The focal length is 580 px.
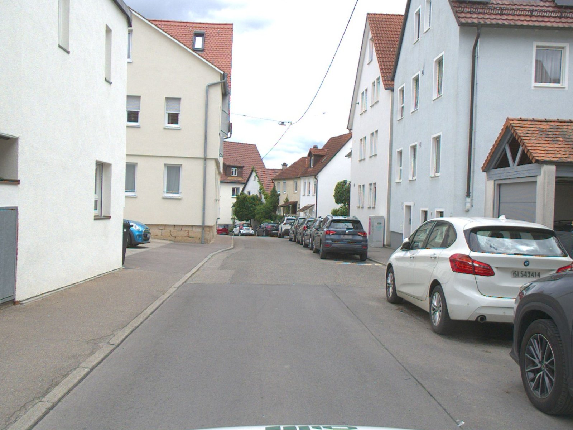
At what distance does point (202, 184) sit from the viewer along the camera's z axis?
26676mm

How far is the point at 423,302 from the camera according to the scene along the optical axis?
29.0ft

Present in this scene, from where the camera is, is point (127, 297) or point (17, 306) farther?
point (127, 297)

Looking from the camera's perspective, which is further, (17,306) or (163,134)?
(163,134)

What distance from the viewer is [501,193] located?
16127mm

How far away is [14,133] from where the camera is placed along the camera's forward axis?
7958mm

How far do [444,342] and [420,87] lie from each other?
1770 cm

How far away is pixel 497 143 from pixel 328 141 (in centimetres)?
4543

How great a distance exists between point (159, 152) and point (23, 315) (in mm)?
19269

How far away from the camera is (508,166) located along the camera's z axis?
16.6 m

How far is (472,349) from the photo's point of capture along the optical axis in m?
7.00

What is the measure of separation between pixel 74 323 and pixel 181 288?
4371 millimetres

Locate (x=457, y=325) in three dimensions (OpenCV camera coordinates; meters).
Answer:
(2.24, 1.38, 7.62)

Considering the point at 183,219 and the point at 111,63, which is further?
the point at 183,219

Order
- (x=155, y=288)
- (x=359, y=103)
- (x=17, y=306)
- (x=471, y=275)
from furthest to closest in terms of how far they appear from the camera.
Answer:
1. (x=359, y=103)
2. (x=155, y=288)
3. (x=17, y=306)
4. (x=471, y=275)

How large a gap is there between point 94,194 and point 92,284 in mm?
1791

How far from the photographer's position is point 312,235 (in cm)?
2627

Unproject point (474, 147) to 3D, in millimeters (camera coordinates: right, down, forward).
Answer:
(6219, -2116, 19154)

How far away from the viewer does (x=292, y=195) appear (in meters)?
64.4

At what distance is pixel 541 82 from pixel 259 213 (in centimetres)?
5061

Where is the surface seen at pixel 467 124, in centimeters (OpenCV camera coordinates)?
(597, -283, 1908)

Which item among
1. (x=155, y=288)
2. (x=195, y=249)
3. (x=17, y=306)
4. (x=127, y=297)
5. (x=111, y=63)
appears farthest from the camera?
(x=195, y=249)

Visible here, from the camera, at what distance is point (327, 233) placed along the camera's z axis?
2095 cm
